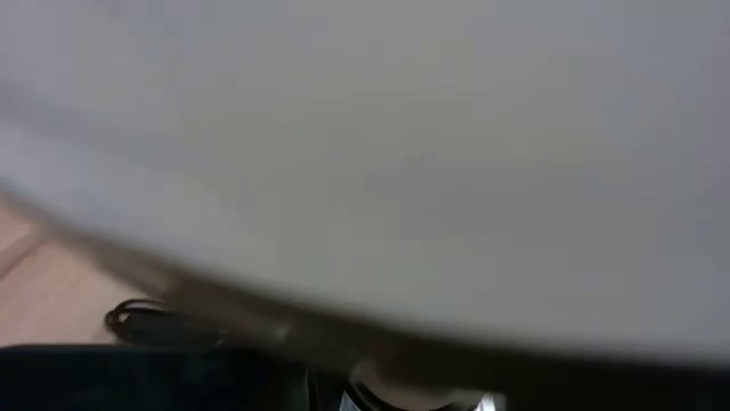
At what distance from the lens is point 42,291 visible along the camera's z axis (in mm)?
234

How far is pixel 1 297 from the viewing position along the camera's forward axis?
21.9 centimetres

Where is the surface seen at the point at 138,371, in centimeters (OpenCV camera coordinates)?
(-2.3, 1.7, 3.7)

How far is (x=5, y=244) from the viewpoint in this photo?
0.787 ft

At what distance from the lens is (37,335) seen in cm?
21.6

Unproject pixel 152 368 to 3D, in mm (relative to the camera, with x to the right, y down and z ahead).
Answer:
(-22, 16, 38)

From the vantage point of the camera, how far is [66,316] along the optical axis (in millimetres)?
232

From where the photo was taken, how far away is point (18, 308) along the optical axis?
22.0 centimetres

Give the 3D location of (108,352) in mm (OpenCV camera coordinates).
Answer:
(-25, 14, 36)

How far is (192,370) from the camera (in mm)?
36

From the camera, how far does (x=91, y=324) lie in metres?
0.24

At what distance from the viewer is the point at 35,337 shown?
0.21 meters
